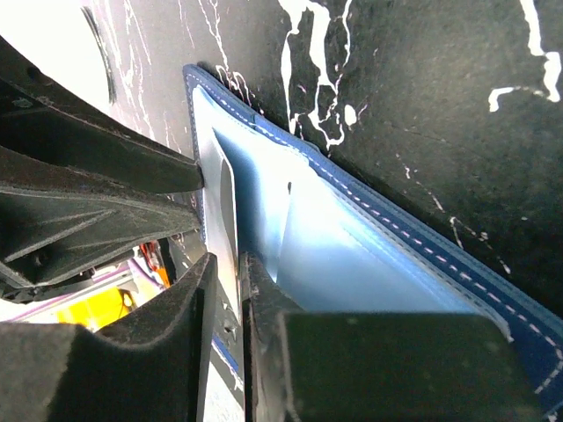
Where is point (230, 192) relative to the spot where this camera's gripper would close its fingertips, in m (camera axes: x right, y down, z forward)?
(0.002, -0.026, 0.001)

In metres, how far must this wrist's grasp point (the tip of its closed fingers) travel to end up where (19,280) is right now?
0.090

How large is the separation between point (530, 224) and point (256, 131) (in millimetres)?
83

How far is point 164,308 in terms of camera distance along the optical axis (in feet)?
0.280

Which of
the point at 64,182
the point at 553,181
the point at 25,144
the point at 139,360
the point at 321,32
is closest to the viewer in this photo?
the point at 139,360

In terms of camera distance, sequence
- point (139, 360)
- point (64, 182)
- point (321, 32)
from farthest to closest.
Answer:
point (64, 182) → point (321, 32) → point (139, 360)

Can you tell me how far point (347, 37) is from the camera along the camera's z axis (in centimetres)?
8.8

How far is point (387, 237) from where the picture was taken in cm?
9.4

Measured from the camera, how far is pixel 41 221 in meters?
0.145

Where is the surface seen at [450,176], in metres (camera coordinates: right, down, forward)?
(0.034, -0.007, 0.079)

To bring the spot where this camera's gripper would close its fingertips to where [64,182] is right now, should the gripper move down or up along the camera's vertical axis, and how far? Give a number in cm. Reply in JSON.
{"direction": "up", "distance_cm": 2.9}

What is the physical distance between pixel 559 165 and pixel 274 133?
7.7 cm

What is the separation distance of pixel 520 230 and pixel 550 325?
0.057 ft

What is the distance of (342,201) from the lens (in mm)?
103

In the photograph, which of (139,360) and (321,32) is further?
(321,32)

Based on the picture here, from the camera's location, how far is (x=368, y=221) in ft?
0.320

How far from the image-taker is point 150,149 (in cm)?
16.4

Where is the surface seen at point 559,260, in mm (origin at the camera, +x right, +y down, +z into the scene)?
(46, 8, 68)

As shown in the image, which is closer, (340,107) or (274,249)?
(340,107)

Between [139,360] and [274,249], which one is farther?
[274,249]

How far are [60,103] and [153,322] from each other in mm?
116

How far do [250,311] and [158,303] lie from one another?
0.023 meters

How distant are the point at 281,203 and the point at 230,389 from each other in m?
0.244

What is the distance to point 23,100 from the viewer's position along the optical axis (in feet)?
0.456

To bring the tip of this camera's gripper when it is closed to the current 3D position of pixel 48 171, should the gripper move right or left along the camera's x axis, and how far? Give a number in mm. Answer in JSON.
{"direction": "left", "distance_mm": 61}

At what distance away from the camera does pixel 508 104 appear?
6.6 centimetres

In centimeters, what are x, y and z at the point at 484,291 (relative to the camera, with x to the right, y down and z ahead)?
(4.0, 1.6, 7.9)
